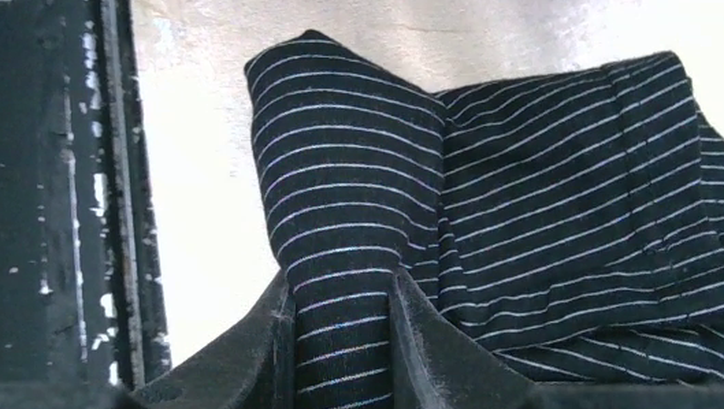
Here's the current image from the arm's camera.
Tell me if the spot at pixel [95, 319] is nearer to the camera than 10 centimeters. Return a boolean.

False

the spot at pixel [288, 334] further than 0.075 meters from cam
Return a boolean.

True

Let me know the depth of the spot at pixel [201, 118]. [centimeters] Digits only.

19.1

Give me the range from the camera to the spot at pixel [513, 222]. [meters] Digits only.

0.158

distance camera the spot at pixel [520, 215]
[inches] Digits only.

6.2

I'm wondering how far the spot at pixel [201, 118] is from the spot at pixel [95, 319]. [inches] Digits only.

2.8

